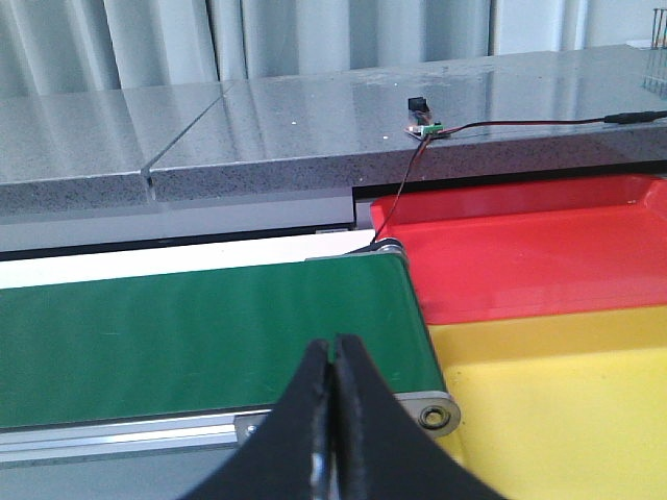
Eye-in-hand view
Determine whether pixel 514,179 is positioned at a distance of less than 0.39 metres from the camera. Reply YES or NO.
NO
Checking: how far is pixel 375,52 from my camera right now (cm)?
120.1
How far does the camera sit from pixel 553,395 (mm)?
341
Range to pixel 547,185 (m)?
0.581
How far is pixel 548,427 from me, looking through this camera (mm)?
318
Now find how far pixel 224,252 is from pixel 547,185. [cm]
37.4
